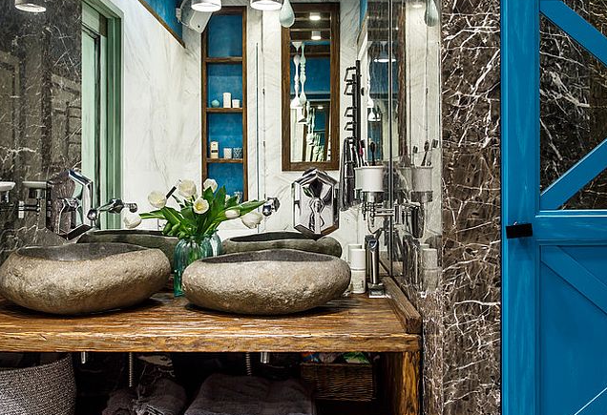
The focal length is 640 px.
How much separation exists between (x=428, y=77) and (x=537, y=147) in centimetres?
30

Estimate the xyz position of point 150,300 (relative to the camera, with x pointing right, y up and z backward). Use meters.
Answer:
(-0.42, -0.26, -1.80)

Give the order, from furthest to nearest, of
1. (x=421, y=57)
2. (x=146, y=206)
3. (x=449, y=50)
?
(x=146, y=206) > (x=421, y=57) > (x=449, y=50)

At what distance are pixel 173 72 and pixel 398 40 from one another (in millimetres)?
728

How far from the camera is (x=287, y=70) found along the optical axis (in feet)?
6.65

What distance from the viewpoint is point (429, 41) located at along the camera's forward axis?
137 centimetres

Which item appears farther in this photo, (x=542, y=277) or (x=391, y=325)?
(x=391, y=325)

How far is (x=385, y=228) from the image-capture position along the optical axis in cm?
214

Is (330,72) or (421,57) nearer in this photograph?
(421,57)

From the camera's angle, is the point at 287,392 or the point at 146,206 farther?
the point at 146,206

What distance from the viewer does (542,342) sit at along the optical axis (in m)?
1.26

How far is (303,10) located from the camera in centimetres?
203

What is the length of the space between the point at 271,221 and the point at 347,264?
355 mm

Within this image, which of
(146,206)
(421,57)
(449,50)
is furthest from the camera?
(146,206)

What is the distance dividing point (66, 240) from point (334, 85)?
3.23 feet

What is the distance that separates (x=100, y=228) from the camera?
2036 millimetres

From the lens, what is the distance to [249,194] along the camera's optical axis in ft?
6.65

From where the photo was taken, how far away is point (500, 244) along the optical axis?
1258 millimetres

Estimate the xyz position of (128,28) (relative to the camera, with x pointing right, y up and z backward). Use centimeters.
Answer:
(-56, 58, -205)

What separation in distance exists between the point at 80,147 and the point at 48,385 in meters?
0.76

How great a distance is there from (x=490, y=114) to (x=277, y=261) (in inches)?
25.8

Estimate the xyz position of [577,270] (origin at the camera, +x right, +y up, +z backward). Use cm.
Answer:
(54, -12, -124)

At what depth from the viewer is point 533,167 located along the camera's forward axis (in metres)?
1.23
